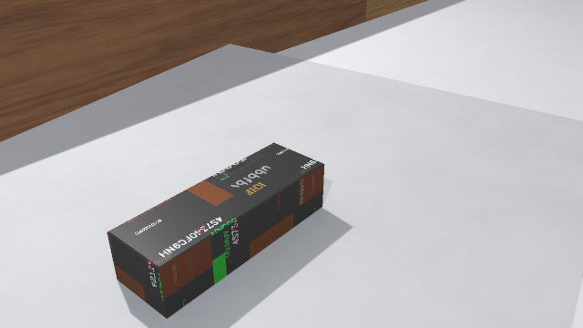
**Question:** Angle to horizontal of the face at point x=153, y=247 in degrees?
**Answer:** 0 degrees.

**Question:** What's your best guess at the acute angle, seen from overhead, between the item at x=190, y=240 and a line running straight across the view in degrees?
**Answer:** 50 degrees.

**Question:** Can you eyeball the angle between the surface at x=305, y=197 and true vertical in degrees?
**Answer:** 0 degrees.

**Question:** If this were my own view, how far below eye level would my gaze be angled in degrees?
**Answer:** 31 degrees.

